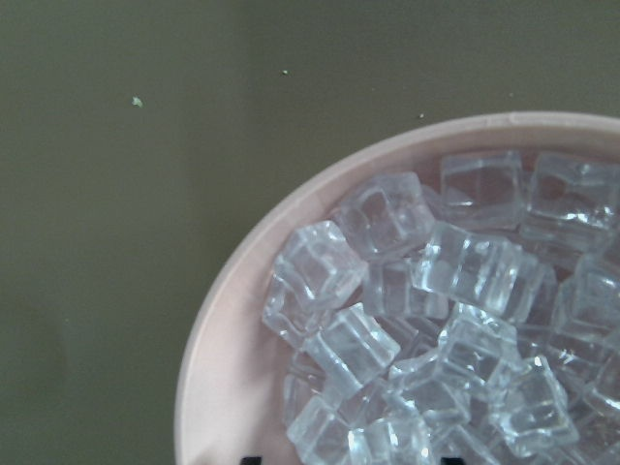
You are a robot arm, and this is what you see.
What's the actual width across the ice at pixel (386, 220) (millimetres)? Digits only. 29
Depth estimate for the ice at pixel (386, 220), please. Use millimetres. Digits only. 148
